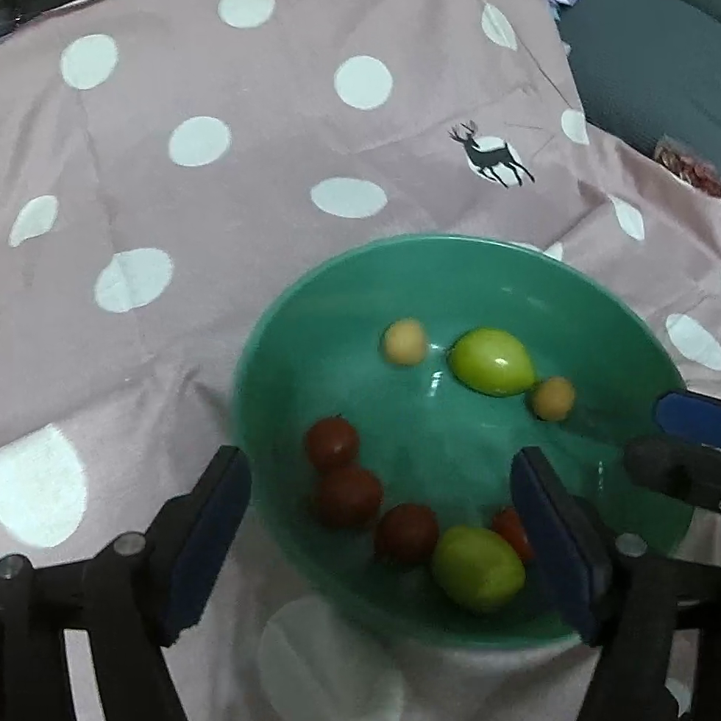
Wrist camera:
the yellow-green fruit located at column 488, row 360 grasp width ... 5 cm
